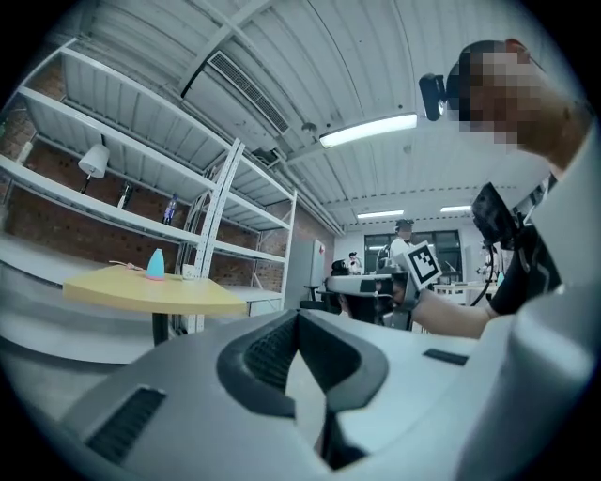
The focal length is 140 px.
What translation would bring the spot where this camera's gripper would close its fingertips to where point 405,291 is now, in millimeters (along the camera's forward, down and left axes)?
(67, 23, -150)

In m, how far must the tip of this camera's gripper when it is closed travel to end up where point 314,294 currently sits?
2.178

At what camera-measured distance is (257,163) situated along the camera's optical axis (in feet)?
6.767

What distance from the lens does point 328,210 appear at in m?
3.803

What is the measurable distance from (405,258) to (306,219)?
3.371 m

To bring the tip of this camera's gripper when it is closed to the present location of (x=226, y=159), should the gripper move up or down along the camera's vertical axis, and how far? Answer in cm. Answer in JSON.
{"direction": "up", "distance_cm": 73.9}

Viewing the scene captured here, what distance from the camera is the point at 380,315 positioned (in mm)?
198

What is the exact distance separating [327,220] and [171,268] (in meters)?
3.662

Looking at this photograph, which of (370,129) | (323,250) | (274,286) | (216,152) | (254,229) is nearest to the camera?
(216,152)

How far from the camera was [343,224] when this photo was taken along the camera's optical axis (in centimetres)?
506.9

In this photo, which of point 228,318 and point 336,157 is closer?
point 228,318

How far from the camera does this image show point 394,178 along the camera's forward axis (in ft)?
7.900

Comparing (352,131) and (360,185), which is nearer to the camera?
(352,131)

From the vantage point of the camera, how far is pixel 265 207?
2172mm

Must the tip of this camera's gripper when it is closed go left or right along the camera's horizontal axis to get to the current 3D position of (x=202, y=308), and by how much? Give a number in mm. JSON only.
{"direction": "left", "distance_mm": 297}

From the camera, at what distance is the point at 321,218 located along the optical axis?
3.977 meters

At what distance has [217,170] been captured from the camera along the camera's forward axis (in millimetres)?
1461

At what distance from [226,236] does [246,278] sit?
0.652 m

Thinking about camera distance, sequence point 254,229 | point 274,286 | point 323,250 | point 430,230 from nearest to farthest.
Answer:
1. point 254,229
2. point 274,286
3. point 323,250
4. point 430,230

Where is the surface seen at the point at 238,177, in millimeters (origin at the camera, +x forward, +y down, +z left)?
(1446, -720, 686)

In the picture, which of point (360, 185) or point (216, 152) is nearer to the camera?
point (216, 152)

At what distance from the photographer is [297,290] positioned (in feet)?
7.829

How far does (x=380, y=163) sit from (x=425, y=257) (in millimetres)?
2714

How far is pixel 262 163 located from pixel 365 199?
8.333 ft

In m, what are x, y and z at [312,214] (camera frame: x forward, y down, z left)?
(3.730, -0.700, -0.328)

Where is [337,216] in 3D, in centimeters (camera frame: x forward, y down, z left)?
(449.8, -79.4, -122.9)

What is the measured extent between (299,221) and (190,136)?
2.539 m
